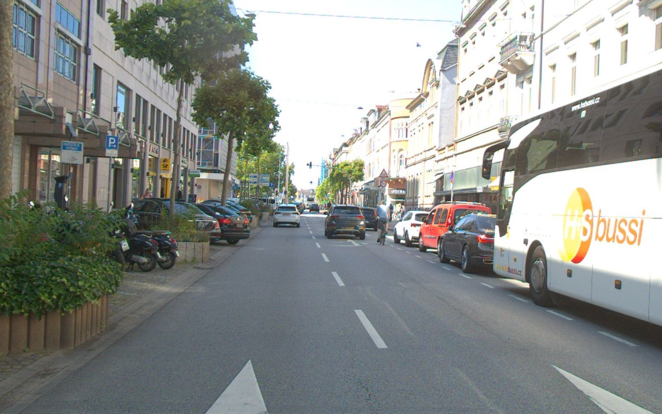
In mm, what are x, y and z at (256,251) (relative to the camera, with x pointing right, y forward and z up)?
(-2478, 22951, -1416)

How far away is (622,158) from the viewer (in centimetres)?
911

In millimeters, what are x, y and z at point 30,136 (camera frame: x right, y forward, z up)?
(-10833, 25094, 2438)

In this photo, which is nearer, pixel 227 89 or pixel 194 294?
pixel 194 294

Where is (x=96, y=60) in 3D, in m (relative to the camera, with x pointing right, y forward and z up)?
(-12.92, 38.29, 7.67)

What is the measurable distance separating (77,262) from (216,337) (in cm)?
177

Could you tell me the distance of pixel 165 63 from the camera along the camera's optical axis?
18121 mm

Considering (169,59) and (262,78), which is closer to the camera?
(169,59)

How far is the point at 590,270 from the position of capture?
9.86 metres

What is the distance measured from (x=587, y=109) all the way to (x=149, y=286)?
816cm

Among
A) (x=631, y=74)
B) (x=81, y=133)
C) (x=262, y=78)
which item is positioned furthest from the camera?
(x=262, y=78)

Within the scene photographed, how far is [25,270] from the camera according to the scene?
23.1 feet

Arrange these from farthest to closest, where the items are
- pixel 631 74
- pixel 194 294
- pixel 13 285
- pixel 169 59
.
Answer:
pixel 169 59 > pixel 194 294 > pixel 631 74 > pixel 13 285

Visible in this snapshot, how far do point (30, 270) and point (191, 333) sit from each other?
212 cm

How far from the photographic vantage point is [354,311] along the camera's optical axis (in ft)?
33.9

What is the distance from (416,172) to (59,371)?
65.3 meters

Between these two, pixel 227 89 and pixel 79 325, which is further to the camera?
pixel 227 89

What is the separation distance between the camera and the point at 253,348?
24.8ft

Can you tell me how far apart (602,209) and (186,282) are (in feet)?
26.9

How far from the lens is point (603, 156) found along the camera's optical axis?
9485 millimetres

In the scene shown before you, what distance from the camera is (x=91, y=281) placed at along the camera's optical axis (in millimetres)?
7439

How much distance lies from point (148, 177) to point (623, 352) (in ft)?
157

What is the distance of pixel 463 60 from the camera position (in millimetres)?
52260
